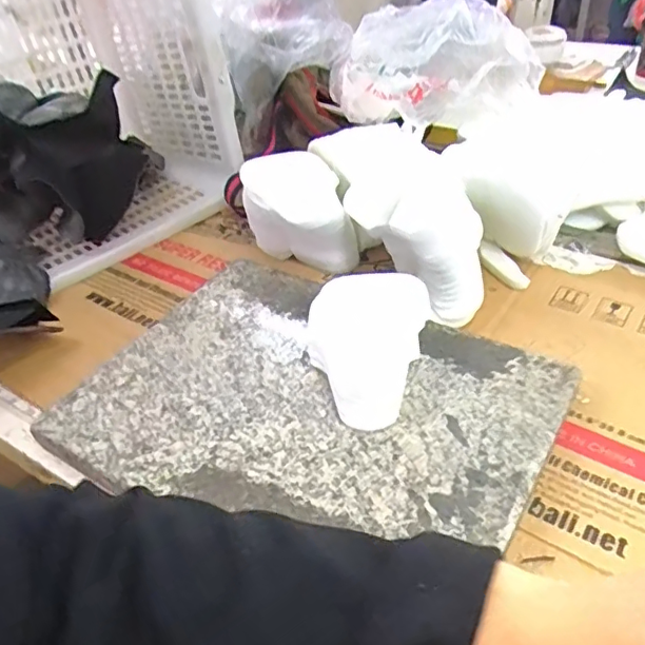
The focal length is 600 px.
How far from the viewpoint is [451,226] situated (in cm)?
62.9

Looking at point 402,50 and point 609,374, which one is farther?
point 402,50

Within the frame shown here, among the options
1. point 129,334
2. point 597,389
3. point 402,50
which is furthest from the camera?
point 402,50

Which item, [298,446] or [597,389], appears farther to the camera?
[597,389]

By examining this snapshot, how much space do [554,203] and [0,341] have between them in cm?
63.0

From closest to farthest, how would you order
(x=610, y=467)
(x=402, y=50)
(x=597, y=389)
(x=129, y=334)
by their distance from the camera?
(x=610, y=467)
(x=597, y=389)
(x=129, y=334)
(x=402, y=50)

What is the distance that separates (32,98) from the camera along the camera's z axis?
819 mm

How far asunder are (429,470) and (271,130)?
594 mm

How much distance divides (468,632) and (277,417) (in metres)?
0.30

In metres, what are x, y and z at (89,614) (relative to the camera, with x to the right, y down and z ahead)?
(-0.092, 0.115, 0.234)

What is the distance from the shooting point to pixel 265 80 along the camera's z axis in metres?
0.80

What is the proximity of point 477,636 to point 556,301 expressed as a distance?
1.583 ft

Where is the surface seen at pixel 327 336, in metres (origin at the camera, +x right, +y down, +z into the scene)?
(0.004, 0.013, 0.558)

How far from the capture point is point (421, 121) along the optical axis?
721mm

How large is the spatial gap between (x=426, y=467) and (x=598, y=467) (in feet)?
0.46

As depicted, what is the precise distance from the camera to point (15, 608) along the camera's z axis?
0.746 feet

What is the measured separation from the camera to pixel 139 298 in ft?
2.34

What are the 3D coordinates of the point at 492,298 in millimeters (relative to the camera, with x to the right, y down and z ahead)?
(187, -26, 654)

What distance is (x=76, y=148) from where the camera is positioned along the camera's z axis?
761 mm

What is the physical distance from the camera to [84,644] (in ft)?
0.77

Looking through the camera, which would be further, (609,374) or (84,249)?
(84,249)

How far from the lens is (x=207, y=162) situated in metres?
0.90

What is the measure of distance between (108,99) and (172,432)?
1.456ft
